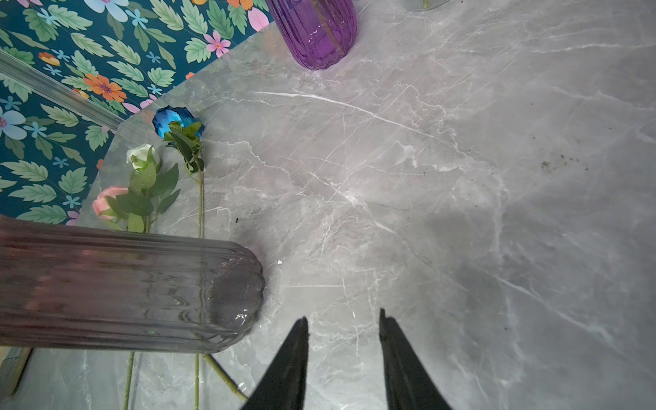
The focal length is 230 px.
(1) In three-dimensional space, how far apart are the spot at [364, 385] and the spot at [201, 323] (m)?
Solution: 0.146
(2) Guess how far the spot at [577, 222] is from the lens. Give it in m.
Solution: 0.157
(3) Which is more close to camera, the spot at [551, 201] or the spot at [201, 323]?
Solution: spot at [551, 201]
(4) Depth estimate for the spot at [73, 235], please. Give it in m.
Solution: 0.151
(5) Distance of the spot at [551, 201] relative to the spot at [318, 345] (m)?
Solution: 0.214
